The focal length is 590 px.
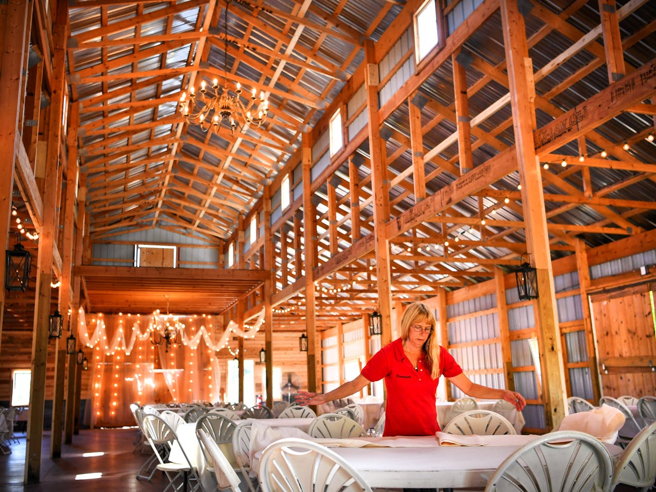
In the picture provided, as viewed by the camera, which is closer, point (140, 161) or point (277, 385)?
point (140, 161)

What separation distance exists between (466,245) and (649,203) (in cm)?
362

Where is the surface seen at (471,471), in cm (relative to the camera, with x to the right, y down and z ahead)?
(60, 95, 251)

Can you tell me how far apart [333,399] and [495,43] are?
7272 millimetres

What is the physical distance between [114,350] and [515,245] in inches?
575

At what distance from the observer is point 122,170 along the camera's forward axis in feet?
62.0

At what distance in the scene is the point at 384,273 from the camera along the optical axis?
1053 cm

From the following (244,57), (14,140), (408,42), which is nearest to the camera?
(14,140)

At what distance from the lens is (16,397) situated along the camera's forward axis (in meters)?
22.8

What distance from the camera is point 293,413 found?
8.86 meters

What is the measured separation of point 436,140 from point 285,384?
19.3 m

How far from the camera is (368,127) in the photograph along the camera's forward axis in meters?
11.7

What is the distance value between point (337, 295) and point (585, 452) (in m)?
17.7

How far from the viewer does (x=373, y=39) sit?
12.1m

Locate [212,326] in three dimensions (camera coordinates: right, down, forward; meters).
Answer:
(-4.85, 3.38, 24.82)

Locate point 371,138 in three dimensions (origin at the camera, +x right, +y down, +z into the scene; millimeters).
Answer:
(835, -2077, 11444)

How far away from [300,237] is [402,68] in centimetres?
664

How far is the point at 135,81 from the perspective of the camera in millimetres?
14899

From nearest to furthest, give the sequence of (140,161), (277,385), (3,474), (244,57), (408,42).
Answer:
(3,474), (408,42), (244,57), (140,161), (277,385)

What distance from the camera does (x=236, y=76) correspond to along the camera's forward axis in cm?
1412

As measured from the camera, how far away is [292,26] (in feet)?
41.9

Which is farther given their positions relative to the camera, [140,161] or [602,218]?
[140,161]
